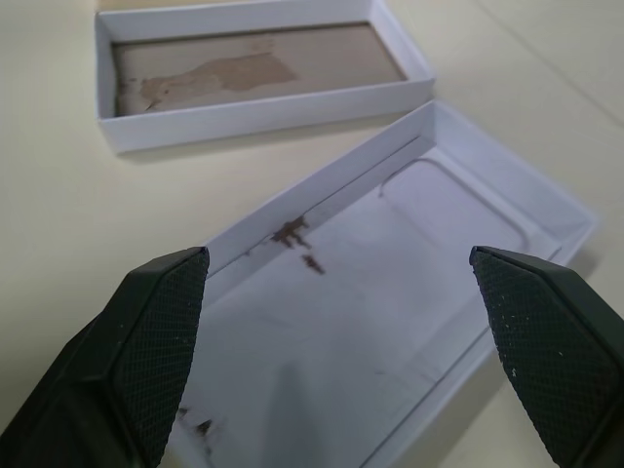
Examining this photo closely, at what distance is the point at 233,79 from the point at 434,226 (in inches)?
6.42

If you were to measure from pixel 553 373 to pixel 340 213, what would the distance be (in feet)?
0.48

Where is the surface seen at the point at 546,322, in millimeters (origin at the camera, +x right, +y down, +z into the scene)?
(45, 17, 71)

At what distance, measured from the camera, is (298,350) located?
0.552ft

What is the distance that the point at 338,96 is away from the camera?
227mm

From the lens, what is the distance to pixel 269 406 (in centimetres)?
15.2

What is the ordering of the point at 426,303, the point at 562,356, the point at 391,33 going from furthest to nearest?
1. the point at 391,33
2. the point at 426,303
3. the point at 562,356

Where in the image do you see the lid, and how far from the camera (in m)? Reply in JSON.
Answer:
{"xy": [379, 293], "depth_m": 0.189}

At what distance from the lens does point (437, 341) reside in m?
0.17

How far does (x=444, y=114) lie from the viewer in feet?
0.75

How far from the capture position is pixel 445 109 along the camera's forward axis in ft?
0.74

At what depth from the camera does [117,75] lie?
247 mm

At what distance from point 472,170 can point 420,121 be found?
0.04 meters

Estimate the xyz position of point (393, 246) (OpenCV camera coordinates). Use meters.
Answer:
(0.046, 0.007, 0.203)

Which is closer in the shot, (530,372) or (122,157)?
(530,372)

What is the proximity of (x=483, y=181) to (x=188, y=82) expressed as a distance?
0.20 metres

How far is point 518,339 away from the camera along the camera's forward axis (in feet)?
0.26

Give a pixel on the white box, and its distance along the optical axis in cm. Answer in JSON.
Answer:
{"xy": [255, 73], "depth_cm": 26.4}

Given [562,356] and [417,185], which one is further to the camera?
[417,185]
